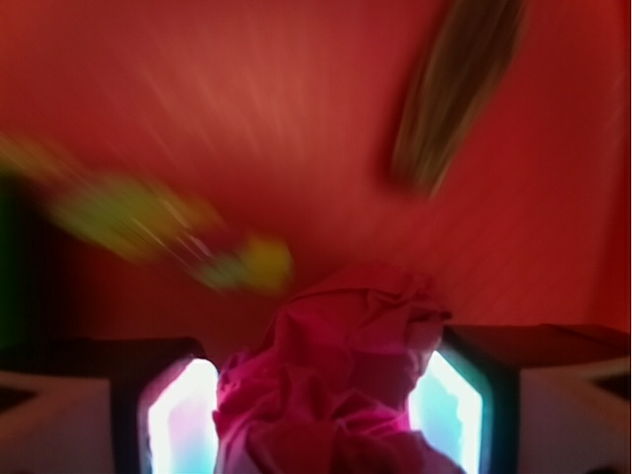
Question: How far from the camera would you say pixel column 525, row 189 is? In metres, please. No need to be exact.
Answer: 0.10 m

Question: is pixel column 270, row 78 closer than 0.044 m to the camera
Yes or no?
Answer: No

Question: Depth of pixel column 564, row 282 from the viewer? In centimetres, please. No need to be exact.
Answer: 11 cm

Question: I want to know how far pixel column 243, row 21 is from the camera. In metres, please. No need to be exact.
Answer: 0.07 m

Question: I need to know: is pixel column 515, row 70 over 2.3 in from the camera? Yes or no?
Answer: Yes

